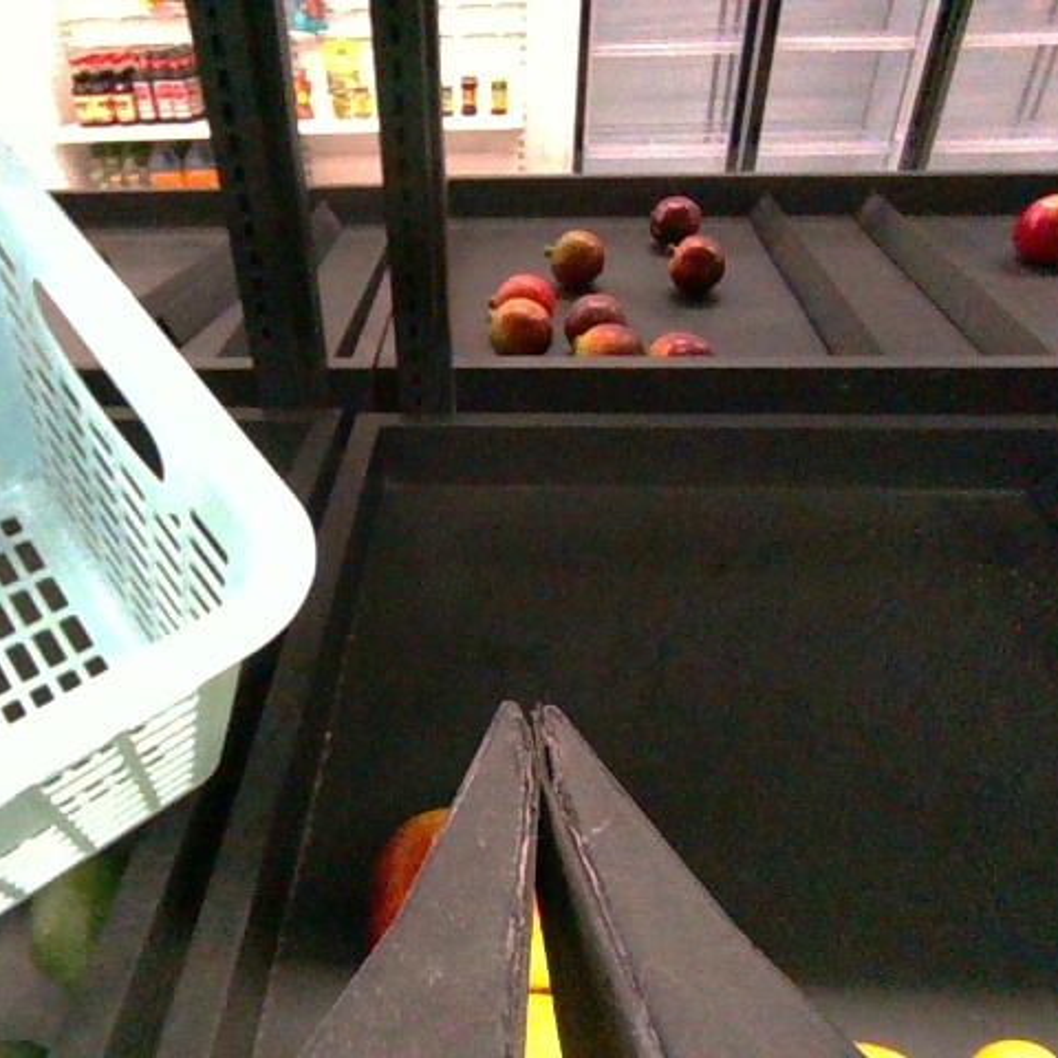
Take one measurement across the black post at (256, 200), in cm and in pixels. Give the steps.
Actual span ≈ 7.3 cm
Opposite edges: (222, 206), (305, 193)
Span in the image = √((305 − 222)² + (206 − 193)²) = 84 px
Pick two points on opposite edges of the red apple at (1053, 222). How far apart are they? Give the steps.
Actual span ≈ 9.7 cm
Opposite edges: (1053, 195), (1053, 265)
Span in the image = 265 − 195 = 70 px
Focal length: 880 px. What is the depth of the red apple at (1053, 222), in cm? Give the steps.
Distance from the camera = focal length × actual span ÷ span in the image = 880 × 9.7 ÷ 70 = 121.9 cm
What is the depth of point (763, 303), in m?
1.176
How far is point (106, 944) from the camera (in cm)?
44.7
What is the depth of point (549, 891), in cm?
8.7
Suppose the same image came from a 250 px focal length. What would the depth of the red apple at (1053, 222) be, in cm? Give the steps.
Distance from the camera = focal length × actual span ÷ span in the image = 250 × 9.7 ÷ 70 = 34.6 cm
